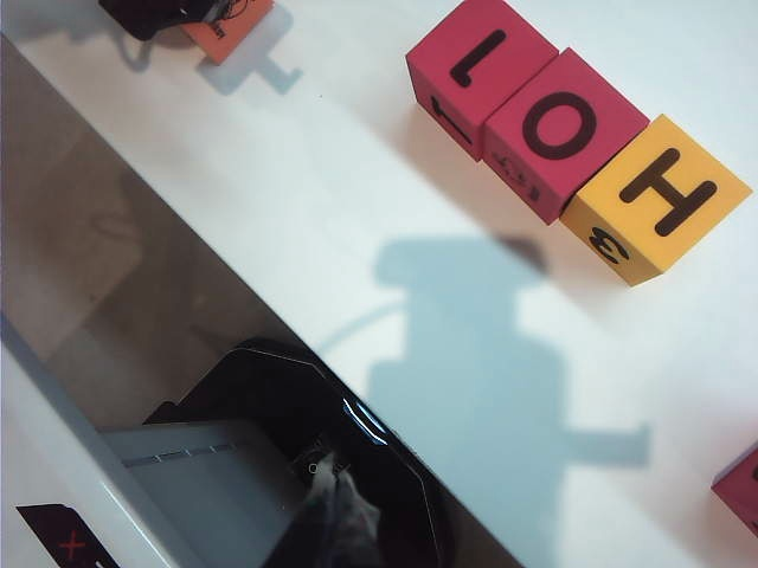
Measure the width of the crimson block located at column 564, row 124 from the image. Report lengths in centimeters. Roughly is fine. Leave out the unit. 6
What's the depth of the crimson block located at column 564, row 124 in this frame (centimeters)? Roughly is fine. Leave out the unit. 24
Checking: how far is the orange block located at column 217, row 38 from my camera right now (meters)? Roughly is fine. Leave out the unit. 0.31
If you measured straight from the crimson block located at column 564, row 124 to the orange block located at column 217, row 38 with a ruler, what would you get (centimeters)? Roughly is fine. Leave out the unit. 20
